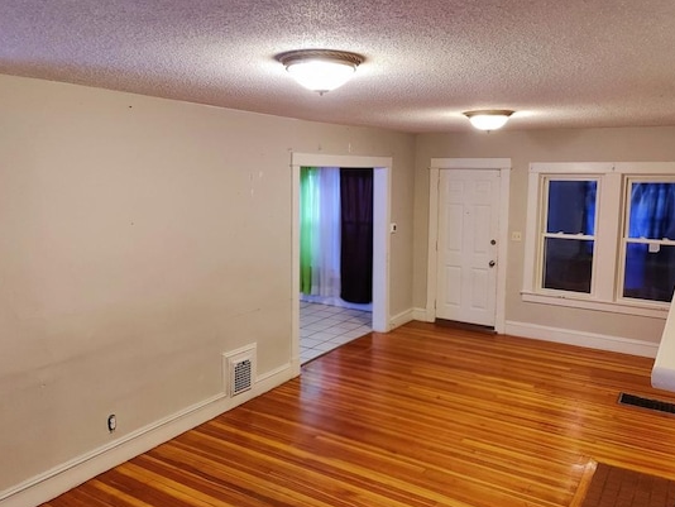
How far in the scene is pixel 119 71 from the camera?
270 cm

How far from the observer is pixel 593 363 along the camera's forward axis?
540 centimetres

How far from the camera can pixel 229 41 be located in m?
2.03

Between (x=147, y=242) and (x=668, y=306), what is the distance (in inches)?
190

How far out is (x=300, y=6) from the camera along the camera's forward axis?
1582 mm

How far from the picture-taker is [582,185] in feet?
19.2

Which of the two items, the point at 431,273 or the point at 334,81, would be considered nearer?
the point at 334,81

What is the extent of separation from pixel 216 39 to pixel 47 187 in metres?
1.58

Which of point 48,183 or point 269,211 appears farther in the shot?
point 269,211

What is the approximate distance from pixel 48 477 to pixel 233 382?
144 cm

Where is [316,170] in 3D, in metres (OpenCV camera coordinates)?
(-0.29, -1.16, 7.70)

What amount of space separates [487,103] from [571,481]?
7.92 ft

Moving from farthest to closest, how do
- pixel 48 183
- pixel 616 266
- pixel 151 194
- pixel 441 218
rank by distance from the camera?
1. pixel 441 218
2. pixel 616 266
3. pixel 151 194
4. pixel 48 183

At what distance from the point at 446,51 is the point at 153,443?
3084 mm

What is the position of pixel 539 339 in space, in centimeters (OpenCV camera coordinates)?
(224, 95, 617)

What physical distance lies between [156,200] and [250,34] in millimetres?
1972

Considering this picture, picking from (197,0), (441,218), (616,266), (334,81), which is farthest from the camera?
(441,218)

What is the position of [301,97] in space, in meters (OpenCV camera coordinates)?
(-0.23, -0.98, 3.49)

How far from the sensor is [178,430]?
394 centimetres

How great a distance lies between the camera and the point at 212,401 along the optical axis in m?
4.21

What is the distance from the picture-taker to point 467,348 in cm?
589

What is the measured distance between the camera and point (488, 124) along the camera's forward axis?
4306 mm

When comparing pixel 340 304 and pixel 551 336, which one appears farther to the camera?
pixel 340 304
